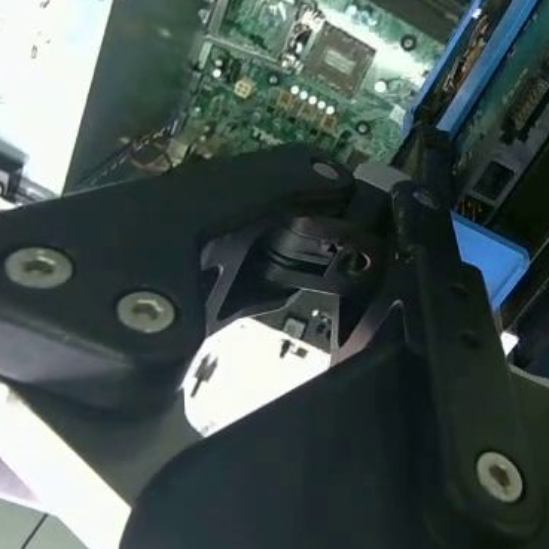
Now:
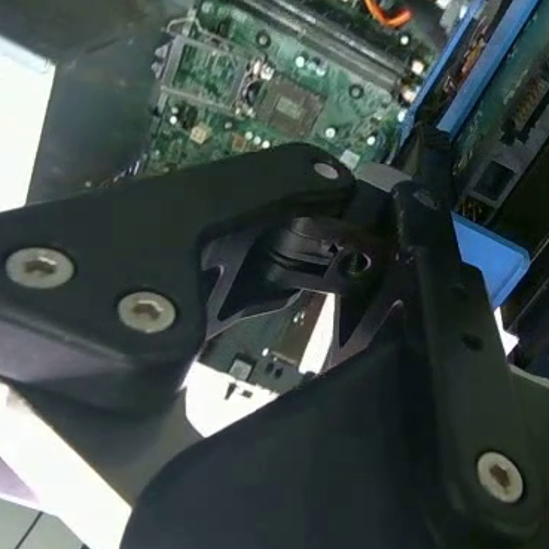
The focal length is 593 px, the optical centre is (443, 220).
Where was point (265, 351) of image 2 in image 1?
[315, 312]
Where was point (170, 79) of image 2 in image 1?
[216, 28]
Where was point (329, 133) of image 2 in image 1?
[379, 87]
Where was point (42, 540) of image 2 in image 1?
[54, 530]
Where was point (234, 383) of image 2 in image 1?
[289, 340]
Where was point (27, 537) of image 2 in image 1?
[39, 526]
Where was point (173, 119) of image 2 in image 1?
[216, 72]
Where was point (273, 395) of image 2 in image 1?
[328, 354]
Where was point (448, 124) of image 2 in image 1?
on the gripper
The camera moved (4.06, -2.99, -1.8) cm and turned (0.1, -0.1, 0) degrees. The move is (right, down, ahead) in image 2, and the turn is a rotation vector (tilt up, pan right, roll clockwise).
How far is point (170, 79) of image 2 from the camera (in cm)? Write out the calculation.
Match in image 1: (216, 28)
Lens distortion: small
With the camera's turn undone = (216, 28) rotated by (-0.1, 0.1, 0) degrees = (217, 29)
Disparity in y = 29 - 79 = -50 px
Pixels from centre = 29 - 220 = -191 px
Depth = (focal length * move down - pixels from centre * move ahead) / disparity = (593 * (-2.99) - (-191) * (-1.8)) / (-50) = (-1773.07 - 343.8) / (-50) = -2116.87 / (-50) = 42.3 cm
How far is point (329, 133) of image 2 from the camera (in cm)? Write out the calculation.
Match in image 1: (379, 87)
Lens distortion: small
With the camera's turn undone = (379, 87) rotated by (-0.1, 0.1, 0) degrees = (380, 88)
Disparity in x = 380 - 329 = 51 px
Pixels from centre = 380 - 443 = -63 px
Depth = (focal length * move right - pixels from centre * move ahead) / disparity = (593 * 4.06 - (-63) * (-1.8)) / 51 = (2407.58 - 113.4) / 51 = 2294.18 / 51 = 45.0 cm
